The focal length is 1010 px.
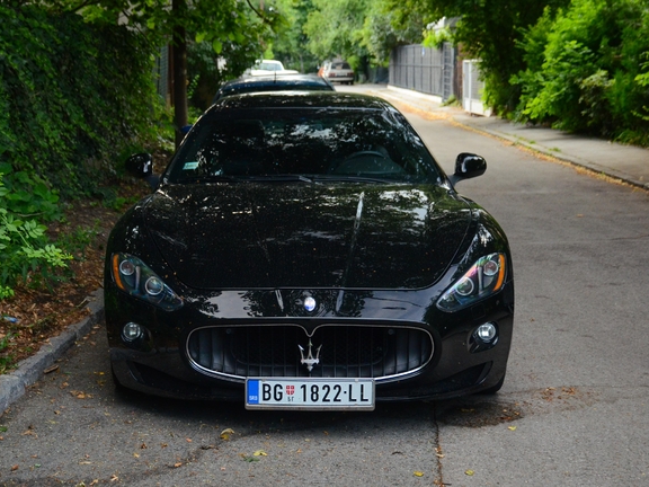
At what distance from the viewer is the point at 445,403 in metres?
5.19

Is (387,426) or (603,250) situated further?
(603,250)

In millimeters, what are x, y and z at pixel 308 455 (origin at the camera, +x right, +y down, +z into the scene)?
(-72, 934, 4429)

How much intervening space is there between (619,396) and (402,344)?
133cm

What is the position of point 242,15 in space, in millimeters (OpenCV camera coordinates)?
(-1019, -2845, 12551)

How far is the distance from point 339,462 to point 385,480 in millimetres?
279

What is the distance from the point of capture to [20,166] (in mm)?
9076

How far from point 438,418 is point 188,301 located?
4.47 feet

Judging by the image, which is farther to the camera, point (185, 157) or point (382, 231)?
point (185, 157)

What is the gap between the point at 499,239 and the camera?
520 centimetres

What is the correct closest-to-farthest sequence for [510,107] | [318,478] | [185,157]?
[318,478] → [185,157] → [510,107]

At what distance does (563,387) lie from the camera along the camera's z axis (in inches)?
213

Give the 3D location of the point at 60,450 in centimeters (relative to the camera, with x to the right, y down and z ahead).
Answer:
(-118, 92, 449)

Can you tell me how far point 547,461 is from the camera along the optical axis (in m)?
4.35

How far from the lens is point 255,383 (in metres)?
4.57

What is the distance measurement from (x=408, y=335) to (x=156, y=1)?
893 cm

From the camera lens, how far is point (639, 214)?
11.7 metres

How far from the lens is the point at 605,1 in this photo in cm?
2190

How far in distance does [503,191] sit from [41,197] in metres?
7.46

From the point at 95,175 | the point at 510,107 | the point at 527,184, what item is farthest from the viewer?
the point at 510,107

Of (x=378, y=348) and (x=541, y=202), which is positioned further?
(x=541, y=202)

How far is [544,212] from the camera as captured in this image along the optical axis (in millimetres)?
12065

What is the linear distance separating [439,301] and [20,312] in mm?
3226
